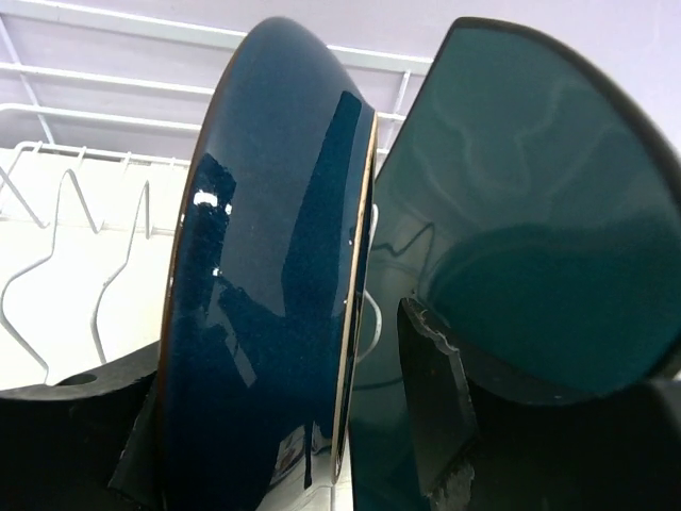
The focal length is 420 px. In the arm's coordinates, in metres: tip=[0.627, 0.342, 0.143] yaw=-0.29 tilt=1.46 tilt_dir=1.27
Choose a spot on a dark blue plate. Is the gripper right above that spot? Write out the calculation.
Dark blue plate: at (268, 265)
Going straight down, the gripper lands at: (323, 308)
Gap right in the image: about -0.017 m
Gap up in the image: about -0.028 m (measured in the arm's xy plane; from this camera angle, the point appears above the landing spot)
Image right, in the arm's axes = (cos(yaw), sin(yaw)) = (cos(-0.29), sin(-0.29)) = (0.958, -0.286)
Image up, in the arm's axes = (-sin(yaw), cos(yaw)) = (0.286, 0.958)
Move = gap right * image right + gap up * image up = -0.017 * (0.958, -0.286) + (-0.028) * (0.286, 0.958) = (-0.024, -0.022) m
New position = tip + move = (0.627, 0.342) + (-0.024, -0.022) = (0.603, 0.320) m
Distance to move = sqrt((-0.024)^2 + (-0.022)^2) = 0.033 m
Lined up (within 0.02 m)? 0.033 >= 0.02, so no
